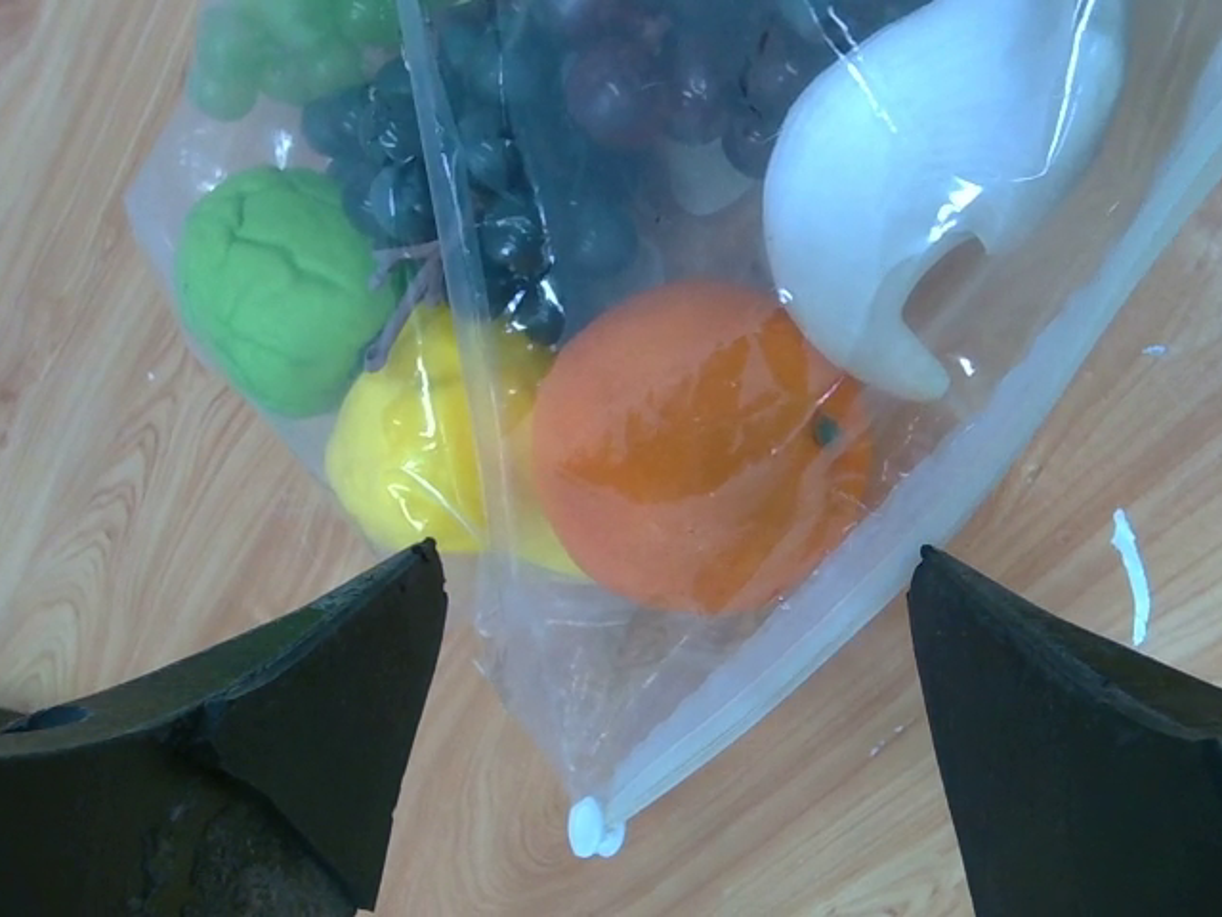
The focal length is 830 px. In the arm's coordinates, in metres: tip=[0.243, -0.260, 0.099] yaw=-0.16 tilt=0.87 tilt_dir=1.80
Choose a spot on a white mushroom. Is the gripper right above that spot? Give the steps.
White mushroom: at (932, 153)
Going straight down, the gripper lands at: (713, 545)
Offset right in the picture: about 0.042 m
Offset up in the picture: about 0.069 m
Picture right, in the arm's axes = (cos(yaw), sin(yaw)) = (cos(-0.16), sin(-0.16)) = (0.987, -0.159)
Picture up, in the arm's axes = (-sin(yaw), cos(yaw)) = (0.159, 0.987)
Move = offset right * picture right + offset up * picture up = 0.042 * (0.987, -0.159) + 0.069 * (0.159, 0.987) = (0.052, 0.061) m
Goal = tip + move = (0.243, -0.260) + (0.052, 0.061) = (0.295, -0.199) m
Distance to move = sqrt(0.052^2 + 0.061^2) = 0.080 m
Lined up (within 0.02 m)? 0.080 >= 0.02, so no
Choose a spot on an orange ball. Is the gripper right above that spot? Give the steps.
Orange ball: at (701, 449)
Going straight down, the gripper lands at: (713, 545)
Offset right in the picture: about 0.000 m
Offset up in the picture: about 0.020 m
Picture right, in the arm's axes = (cos(yaw), sin(yaw)) = (cos(-0.16), sin(-0.16)) = (0.987, -0.159)
Picture up, in the arm's axes = (-sin(yaw), cos(yaw)) = (0.159, 0.987)
Move = offset right * picture right + offset up * picture up = 0.000 * (0.987, -0.159) + 0.020 * (0.159, 0.987) = (0.003, 0.020) m
Goal = tip + move = (0.243, -0.260) + (0.003, 0.020) = (0.246, -0.240) m
Distance to move = sqrt(0.003^2 + 0.020^2) = 0.02022 m
Lined up (within 0.02 m)? 0.02022 >= 0.02, so no
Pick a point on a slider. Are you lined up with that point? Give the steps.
Slider: at (590, 826)
Going straight down, the gripper lands at: (713, 545)
Offset right in the picture: about -0.044 m
Offset up in the picture: about -0.085 m
Picture right, in the arm's axes = (cos(yaw), sin(yaw)) = (cos(-0.16), sin(-0.16)) = (0.987, -0.159)
Picture up, in the arm's axes = (-sin(yaw), cos(yaw)) = (0.159, 0.987)
Move = offset right * picture right + offset up * picture up = -0.044 * (0.987, -0.159) + (-0.085) * (0.159, 0.987) = (-0.057, -0.077) m
Goal = tip + move = (0.243, -0.260) + (-0.057, -0.077) = (0.186, -0.337) m
Distance to move = sqrt((-0.057)^2 + (-0.077)^2) = 0.096 m
Lined up (within 0.02 m)? 0.096 >= 0.02, so no
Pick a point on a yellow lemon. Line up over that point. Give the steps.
Yellow lemon: at (405, 459)
Going straight down, the gripper lands at: (713, 545)
Offset right in the picture: about -0.072 m
Offset up in the picture: about 0.015 m
Picture right, in the arm's axes = (cos(yaw), sin(yaw)) = (cos(-0.16), sin(-0.16)) = (0.987, -0.159)
Picture up, in the arm's axes = (-sin(yaw), cos(yaw)) = (0.159, 0.987)
Move = offset right * picture right + offset up * picture up = -0.072 * (0.987, -0.159) + 0.015 * (0.159, 0.987) = (-0.069, 0.026) m
Goal = tip + move = (0.243, -0.260) + (-0.069, 0.026) = (0.174, -0.234) m
Distance to move = sqrt((-0.069)^2 + 0.026^2) = 0.074 m
Lined up before moving (within 0.02 m)? 0.074 >= 0.02, so no
